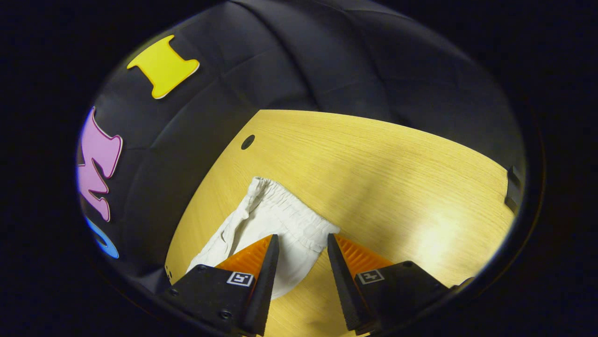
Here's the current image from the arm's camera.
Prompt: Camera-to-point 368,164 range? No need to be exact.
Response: 166 mm

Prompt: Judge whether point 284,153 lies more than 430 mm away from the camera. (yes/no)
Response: No

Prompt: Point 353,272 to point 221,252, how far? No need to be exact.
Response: 230 mm

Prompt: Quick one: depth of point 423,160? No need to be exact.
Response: 129 mm

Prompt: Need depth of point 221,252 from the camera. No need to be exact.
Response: 198 mm

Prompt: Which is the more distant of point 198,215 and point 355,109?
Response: Point 355,109

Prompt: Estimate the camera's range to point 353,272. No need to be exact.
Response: 68 mm

